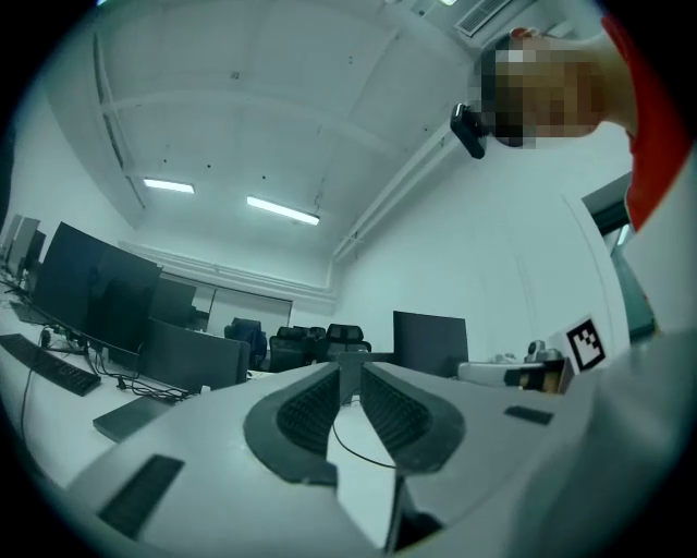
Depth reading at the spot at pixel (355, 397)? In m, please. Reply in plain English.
0.67 metres or so.

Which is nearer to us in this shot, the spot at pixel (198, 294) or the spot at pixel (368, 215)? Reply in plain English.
The spot at pixel (368, 215) is nearer the lens.

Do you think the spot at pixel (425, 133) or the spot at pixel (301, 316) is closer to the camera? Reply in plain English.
The nearer one is the spot at pixel (425, 133).

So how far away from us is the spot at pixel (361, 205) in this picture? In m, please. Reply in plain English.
About 2.84 metres from the camera.

